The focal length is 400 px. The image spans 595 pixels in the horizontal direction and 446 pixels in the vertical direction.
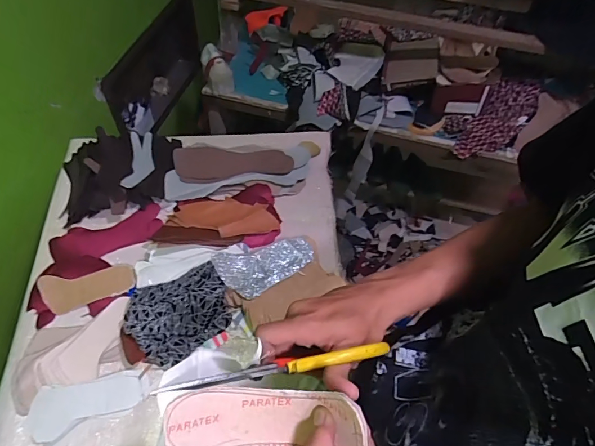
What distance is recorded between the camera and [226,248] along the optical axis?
760 millimetres

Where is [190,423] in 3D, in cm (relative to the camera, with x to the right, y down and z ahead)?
(-8.1, 15.2, 29.4)

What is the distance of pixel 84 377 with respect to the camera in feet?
2.10

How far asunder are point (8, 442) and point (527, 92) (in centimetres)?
142.1

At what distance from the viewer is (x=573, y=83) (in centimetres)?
120.4

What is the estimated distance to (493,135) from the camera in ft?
3.79

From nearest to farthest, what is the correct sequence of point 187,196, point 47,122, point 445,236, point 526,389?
point 526,389 → point 187,196 → point 47,122 → point 445,236

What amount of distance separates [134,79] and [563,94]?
1.66m

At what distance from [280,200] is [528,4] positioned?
82.0 centimetres

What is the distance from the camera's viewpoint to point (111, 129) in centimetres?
133.5

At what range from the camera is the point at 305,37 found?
1300 millimetres

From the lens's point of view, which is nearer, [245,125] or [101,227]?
[101,227]

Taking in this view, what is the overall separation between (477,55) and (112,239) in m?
1.12

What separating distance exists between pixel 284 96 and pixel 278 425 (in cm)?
106.1

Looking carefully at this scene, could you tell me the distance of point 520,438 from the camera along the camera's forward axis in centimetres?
26.1

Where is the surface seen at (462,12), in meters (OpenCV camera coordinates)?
(0.442, -0.572, 1.157)

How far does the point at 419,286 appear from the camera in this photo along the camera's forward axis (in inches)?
15.92

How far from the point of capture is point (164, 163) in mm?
851

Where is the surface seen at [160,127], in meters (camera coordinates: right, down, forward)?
(-0.626, -0.433, 1.794)

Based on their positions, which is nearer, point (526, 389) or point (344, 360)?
point (526, 389)

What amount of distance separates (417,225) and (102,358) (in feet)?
4.68

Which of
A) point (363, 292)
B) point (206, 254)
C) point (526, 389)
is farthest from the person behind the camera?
point (206, 254)

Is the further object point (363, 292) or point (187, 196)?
point (187, 196)
